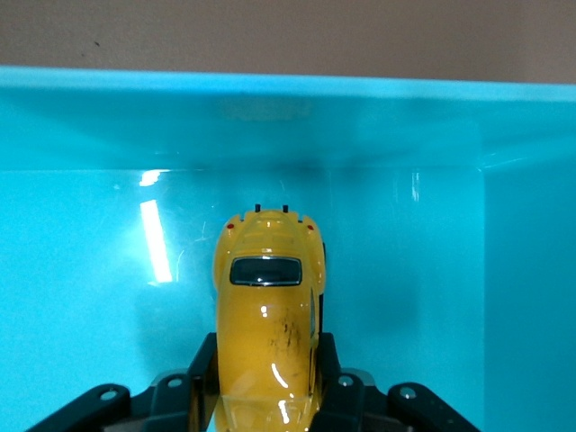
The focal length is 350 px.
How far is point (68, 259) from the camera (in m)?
0.158
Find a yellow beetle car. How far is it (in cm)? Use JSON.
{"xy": [268, 260], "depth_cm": 13.1}
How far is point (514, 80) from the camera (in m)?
0.191
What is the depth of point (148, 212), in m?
0.164
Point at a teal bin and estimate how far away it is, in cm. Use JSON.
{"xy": [436, 184], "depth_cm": 18.8}
